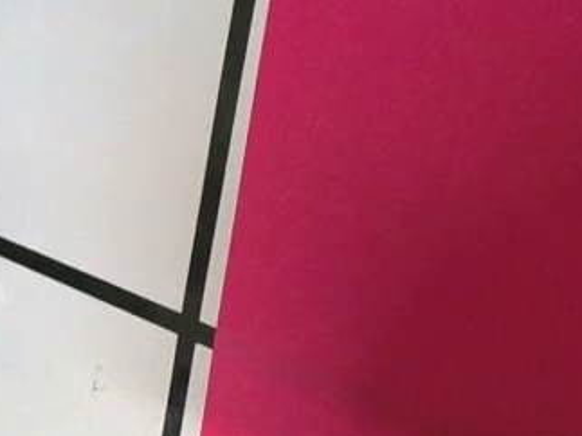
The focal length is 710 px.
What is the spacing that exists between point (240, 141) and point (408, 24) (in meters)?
0.033

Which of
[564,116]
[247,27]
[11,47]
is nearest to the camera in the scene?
[564,116]

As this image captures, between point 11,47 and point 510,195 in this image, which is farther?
point 11,47

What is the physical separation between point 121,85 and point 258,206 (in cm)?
3.4

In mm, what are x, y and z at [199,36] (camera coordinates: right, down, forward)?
(-14, -29, 121)

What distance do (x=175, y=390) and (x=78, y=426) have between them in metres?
0.027

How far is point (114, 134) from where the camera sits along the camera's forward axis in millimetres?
132

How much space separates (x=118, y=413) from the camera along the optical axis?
13.8 centimetres

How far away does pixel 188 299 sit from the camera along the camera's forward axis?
0.126 m

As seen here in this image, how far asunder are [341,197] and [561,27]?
39mm

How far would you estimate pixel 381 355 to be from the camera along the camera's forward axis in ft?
0.351

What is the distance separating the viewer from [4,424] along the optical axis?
0.155 meters

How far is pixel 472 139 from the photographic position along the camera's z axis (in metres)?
0.097

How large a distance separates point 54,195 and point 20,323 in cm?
2.8

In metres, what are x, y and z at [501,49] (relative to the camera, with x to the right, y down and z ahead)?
(0.028, -0.022, 0.095)

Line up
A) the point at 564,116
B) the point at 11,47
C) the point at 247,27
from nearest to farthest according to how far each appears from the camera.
the point at 564,116 → the point at 247,27 → the point at 11,47

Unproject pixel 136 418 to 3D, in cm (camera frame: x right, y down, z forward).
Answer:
(-2.9, 3.8, 13.5)

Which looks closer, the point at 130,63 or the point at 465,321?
the point at 465,321

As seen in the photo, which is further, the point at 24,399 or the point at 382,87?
the point at 24,399

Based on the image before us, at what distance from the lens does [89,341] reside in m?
0.140

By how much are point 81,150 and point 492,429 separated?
87mm

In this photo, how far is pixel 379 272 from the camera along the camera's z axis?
106 mm

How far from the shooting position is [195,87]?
0.122m
